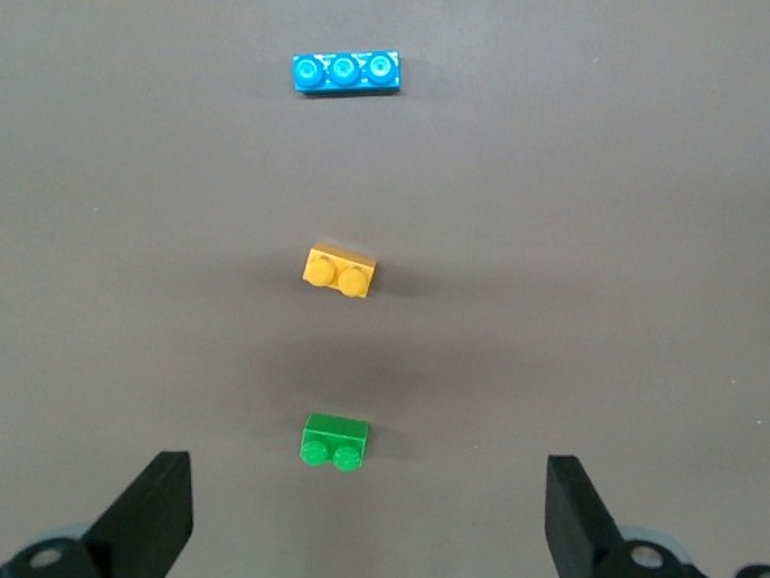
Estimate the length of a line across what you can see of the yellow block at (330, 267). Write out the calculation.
Actual size ≈ 6.0 cm
Opposite edges: (308, 260), (370, 280)
Apparent size = √((370 - 308)² + (280 - 260)²) = 65 px
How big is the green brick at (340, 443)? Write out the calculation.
Actual size ≈ 6.0 cm
Opposite edges: (303, 437), (363, 448)
Apparent size = √((363 - 303)² + (448 - 437)²) = 61 px
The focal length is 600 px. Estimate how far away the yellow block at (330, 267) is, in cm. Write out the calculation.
Distance from the camera = focal length × actual size / apparent size = 600 × 6.0 / 65 = 55.4 cm
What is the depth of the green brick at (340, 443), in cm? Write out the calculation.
Distance from the camera = focal length × actual size / apparent size = 600 × 6.0 / 61 = 59.0 cm
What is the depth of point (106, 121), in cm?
57.7
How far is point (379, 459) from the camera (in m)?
0.640
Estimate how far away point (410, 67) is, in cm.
57.0
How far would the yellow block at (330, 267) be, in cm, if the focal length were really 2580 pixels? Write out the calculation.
Distance from the camera = focal length × actual size / apparent size = 2580 × 6.0 / 65 = 238.2 cm
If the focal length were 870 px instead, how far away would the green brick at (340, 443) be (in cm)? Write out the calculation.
Distance from the camera = focal length × actual size / apparent size = 870 × 6.0 / 61 = 85.6 cm
